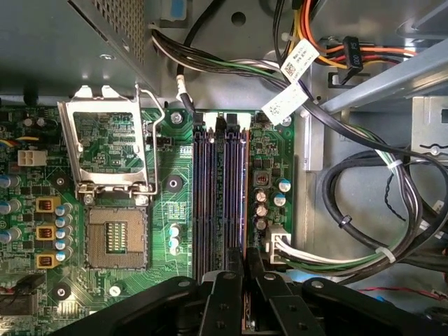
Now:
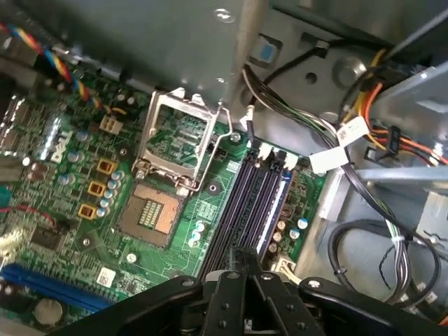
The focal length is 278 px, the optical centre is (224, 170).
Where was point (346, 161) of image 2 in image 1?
[305, 98]
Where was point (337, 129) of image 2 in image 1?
[280, 65]
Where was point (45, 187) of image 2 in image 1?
out of view
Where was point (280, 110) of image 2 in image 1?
[213, 69]
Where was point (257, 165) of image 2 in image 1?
[212, 140]
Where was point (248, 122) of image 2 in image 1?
[182, 95]
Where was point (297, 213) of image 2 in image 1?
[276, 177]
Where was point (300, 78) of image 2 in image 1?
[227, 24]
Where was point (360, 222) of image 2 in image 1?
[350, 160]
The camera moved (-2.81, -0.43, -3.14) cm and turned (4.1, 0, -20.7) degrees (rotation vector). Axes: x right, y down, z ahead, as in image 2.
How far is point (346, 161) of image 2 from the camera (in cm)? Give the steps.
Same point in image 1: (305, 98)
Lens distortion: small
With the camera's turn undone = (305, 98) rotated by (-4.1, 0, 20.7) degrees = (321, 151)
Parallax in x = 321 - 346 = -25 px
Pixels from centre = 321 - 224 = 97 px
Depth = (focal length * move right - pixels from centre * move ahead) / parallax = (278 * (-2.81) - 97 * (-3.14)) / (-25) = (-781.18 - (-304.58)) / (-25) = -476.6 / (-25) = 19.1 cm
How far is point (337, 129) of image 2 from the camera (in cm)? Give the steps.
Same point in image 1: (280, 65)
Lens distortion: small
With the camera's turn undone = (280, 65) rotated by (-4.1, 0, 20.7) degrees = (308, 112)
Parallax in x = 308 - 337 = -29 px
Pixels from centre = 308 - 224 = 84 px
Depth = (focal length * move right - pixels from centre * move ahead) / parallax = (278 * (-2.81) - 84 * (-3.14)) / (-29) = (-781.18 - (-263.76)) / (-29) = -517.42 / (-29) = 17.8 cm
